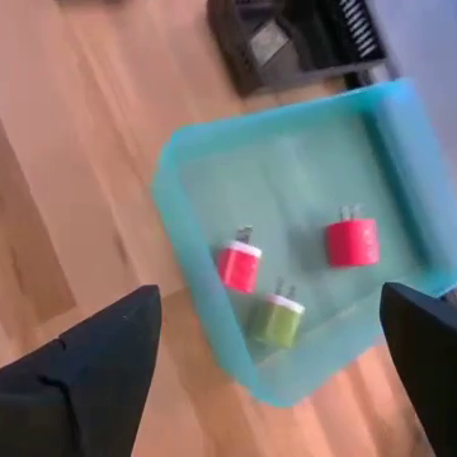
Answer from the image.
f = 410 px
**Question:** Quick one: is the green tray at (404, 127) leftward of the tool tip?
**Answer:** no

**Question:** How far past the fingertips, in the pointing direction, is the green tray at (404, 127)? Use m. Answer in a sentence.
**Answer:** The approach depth from the fingertips to the green tray at (404, 127) is about 0.299m.

